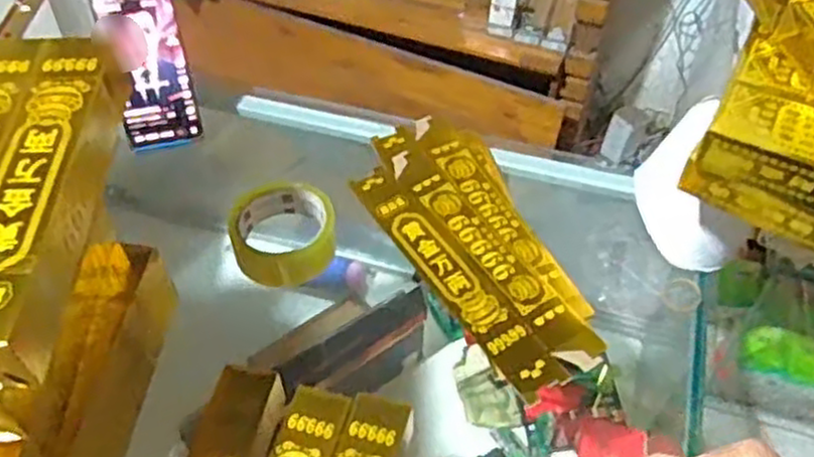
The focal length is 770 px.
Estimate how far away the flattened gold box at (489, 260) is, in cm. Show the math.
Edge pixels: (374, 137), (567, 377)
True size ≈ 27.5 cm
Size in pixels = √((567 - 374)² + (377 - 137)²) = 308 px
Depth = focal length × true size / size in pixels = 770 × 27.5 / 308 = 68.8 cm
